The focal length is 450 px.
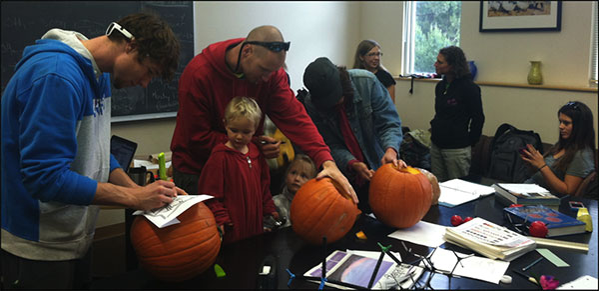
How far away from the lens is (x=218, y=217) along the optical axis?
5.28 ft

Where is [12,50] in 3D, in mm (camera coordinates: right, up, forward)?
(-1905, 630, 2982)

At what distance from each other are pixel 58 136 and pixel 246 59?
2.52 feet

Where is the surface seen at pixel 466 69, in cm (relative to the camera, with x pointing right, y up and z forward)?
(105, 48, 283)

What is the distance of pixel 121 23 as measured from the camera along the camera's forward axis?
1.30 m

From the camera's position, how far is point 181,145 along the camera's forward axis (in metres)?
1.88

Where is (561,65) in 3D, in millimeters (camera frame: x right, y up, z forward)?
(1838, 560, 3150)

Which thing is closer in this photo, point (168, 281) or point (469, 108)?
point (168, 281)

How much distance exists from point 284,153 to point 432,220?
1.13 meters

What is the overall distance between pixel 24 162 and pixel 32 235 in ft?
0.95

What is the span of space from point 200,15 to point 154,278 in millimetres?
3072

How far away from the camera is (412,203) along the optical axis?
162 cm

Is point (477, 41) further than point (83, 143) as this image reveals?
Yes

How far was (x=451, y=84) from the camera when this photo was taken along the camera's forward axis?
2.73 meters

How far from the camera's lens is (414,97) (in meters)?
3.22

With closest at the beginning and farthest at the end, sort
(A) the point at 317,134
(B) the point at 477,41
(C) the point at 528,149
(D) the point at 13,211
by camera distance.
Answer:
(D) the point at 13,211, (A) the point at 317,134, (C) the point at 528,149, (B) the point at 477,41

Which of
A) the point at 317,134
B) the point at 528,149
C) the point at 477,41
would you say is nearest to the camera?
the point at 317,134

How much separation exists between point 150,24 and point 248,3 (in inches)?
123

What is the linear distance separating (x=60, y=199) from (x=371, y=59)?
2.33 metres

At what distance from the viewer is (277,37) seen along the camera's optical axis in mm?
1679

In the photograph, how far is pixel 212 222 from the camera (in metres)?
1.36

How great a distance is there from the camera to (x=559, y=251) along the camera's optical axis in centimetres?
151

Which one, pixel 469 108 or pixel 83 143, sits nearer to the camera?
pixel 83 143
